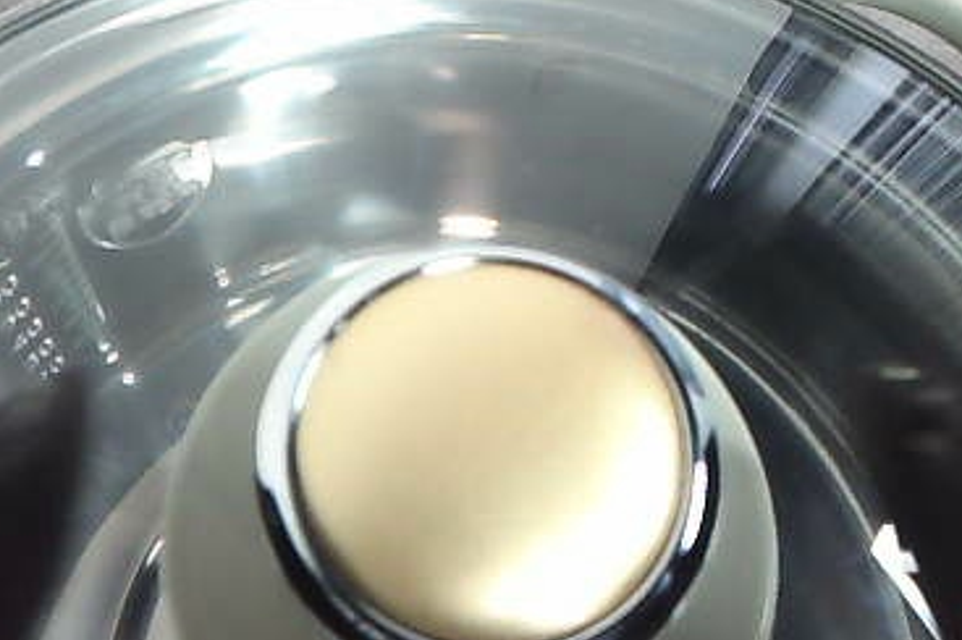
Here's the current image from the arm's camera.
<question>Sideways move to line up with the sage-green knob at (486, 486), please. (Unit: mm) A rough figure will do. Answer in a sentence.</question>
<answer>In the left-right direction, the sage-green knob at (486, 486) is displaced from the claw by 1 millimeter right.</answer>
